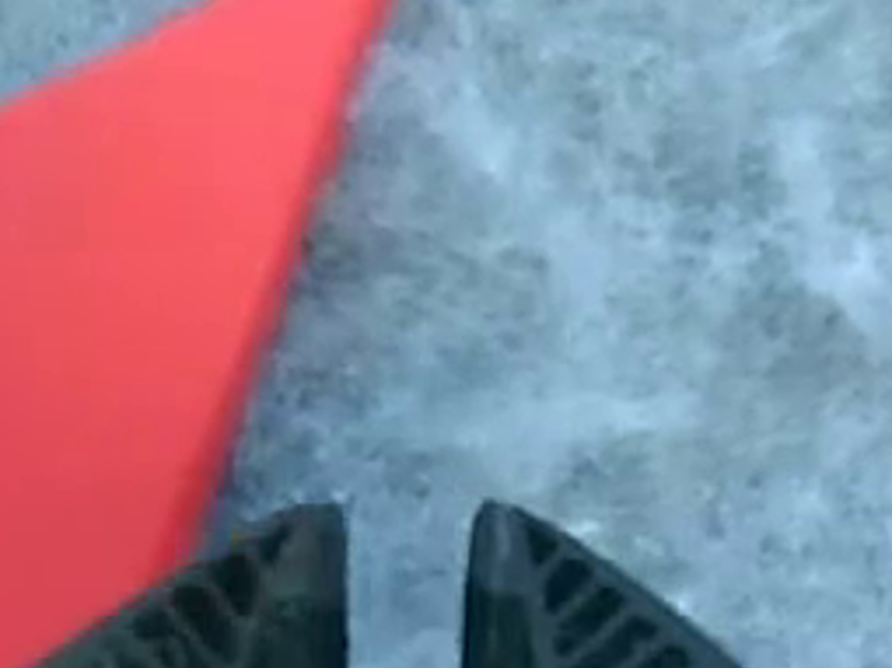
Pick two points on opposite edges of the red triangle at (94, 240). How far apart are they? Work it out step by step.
Actual span ~ 3.8 cm
Endpoints: (21, 96), (217, 478)
Apparent span = sqrt((217 - 21)**2 + (478 - 96)**2) = 429 px
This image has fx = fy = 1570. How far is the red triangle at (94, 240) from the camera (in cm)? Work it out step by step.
Distance from the camera = focal length * actual span / apparent span = 1570 * 3.8 / 429 = 13.9 cm
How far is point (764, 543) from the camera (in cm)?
13.5
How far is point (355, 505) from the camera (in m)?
0.139
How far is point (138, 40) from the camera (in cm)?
13.9
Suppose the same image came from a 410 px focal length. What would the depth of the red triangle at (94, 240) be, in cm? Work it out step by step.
Distance from the camera = focal length * actual span / apparent span = 410 * 3.8 / 429 = 3.6 cm
